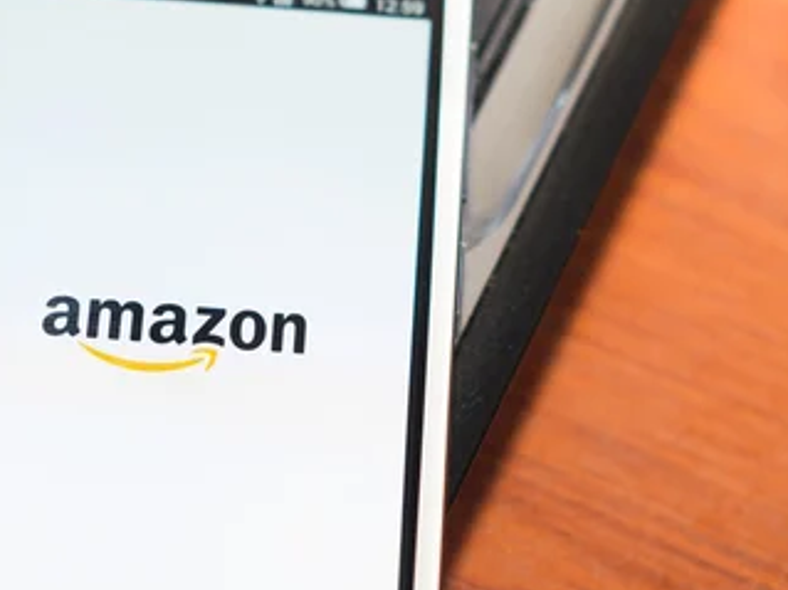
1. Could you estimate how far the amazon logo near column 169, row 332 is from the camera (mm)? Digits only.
276
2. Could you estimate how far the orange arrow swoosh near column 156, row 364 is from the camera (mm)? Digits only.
274
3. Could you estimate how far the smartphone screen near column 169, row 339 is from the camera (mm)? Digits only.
275
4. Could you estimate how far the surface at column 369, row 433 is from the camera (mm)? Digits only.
273
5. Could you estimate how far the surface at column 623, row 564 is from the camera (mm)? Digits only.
283
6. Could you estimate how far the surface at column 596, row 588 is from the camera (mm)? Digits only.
282
